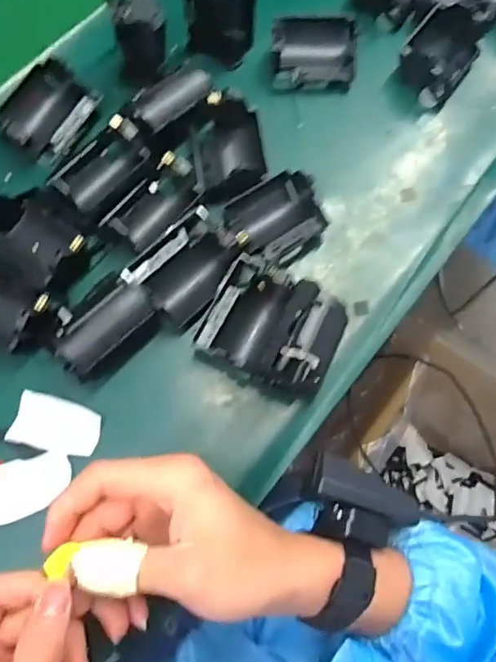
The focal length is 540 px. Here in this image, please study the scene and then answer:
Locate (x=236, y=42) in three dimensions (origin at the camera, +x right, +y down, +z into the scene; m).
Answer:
(-0.009, -0.248, 0.458)

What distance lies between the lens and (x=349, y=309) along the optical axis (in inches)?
15.71

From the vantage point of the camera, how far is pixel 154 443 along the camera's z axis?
383mm

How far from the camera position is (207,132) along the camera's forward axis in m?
0.429

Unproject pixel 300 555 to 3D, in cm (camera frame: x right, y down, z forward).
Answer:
(3.0, 12.4, 30.5)

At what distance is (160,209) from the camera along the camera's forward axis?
1.332 ft

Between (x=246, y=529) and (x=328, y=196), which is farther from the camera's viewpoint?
(x=328, y=196)

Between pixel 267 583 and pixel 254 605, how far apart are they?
1.2 cm

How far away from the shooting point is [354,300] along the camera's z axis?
401 millimetres

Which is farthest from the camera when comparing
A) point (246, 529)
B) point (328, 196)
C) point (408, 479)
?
point (408, 479)

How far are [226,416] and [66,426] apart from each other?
0.348 feet

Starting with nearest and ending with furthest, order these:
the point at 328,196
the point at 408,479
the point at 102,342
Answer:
the point at 102,342 < the point at 328,196 < the point at 408,479

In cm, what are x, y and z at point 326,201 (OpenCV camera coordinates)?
(6.4, -10.4, 42.7)

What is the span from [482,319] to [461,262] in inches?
5.48

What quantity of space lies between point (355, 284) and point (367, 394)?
1.454ft

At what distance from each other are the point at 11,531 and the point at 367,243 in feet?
1.032

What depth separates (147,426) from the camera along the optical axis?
0.384 metres

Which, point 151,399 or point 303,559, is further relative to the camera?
point 151,399

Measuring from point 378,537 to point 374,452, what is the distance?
445 mm

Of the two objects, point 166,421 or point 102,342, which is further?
point 166,421

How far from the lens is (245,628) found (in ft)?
1.537

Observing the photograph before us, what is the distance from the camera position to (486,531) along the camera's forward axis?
1.021 m

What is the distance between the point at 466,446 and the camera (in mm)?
1062
